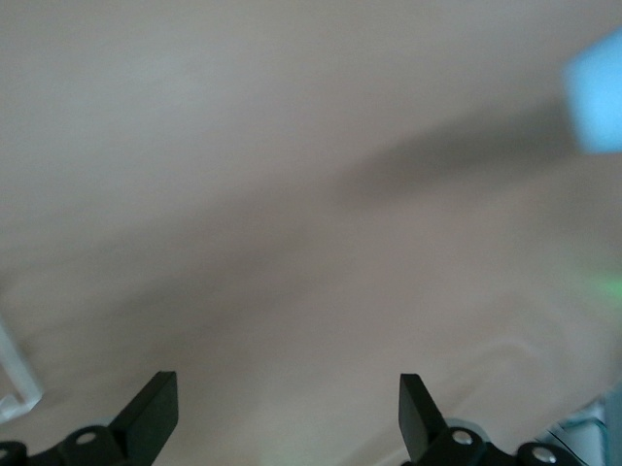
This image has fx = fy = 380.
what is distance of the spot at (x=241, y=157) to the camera 18.0 in
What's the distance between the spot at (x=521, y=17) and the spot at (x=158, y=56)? 19.5 in
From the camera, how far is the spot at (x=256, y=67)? 17.4 in
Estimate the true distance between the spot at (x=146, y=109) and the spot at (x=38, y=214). 6.4 in
